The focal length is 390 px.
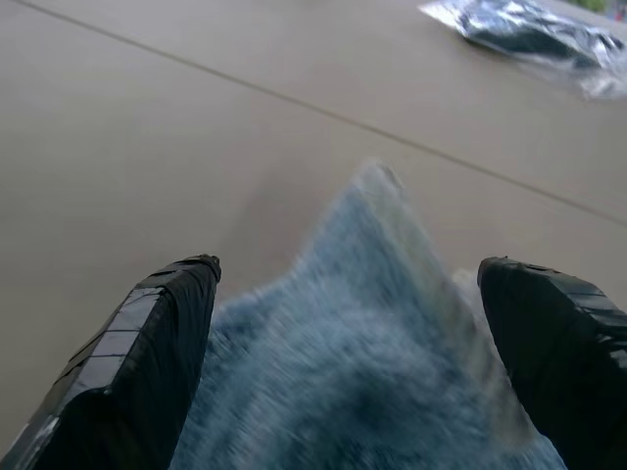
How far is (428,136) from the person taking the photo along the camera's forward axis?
0.227 meters

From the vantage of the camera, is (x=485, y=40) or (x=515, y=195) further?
(x=485, y=40)

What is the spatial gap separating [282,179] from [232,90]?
0.075m

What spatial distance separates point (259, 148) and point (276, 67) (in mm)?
79

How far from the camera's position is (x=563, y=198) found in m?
0.219

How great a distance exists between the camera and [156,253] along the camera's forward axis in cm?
13.9

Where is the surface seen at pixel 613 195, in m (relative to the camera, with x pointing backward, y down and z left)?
(-0.232, -0.024, -0.187)

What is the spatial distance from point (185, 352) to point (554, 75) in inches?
14.69

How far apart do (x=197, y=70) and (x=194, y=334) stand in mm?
185

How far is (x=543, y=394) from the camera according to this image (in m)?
0.073

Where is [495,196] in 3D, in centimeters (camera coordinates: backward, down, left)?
(-20.6, -2.1, -10.1)

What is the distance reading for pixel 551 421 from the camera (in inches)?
2.78

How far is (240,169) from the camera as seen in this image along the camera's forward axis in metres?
0.176

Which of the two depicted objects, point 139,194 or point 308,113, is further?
point 308,113

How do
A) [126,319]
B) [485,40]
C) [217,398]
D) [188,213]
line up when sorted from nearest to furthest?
[126,319]
[217,398]
[188,213]
[485,40]

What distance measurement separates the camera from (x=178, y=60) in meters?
0.223

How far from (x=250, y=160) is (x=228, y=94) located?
2.16 inches

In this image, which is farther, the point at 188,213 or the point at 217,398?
the point at 188,213

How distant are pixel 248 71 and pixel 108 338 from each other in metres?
0.204

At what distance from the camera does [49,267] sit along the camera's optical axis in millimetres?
129

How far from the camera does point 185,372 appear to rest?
2.95 inches

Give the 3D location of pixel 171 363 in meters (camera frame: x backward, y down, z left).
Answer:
(-0.068, 0.023, 0.024)

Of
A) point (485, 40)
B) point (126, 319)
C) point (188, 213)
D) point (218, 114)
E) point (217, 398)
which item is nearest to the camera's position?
point (126, 319)
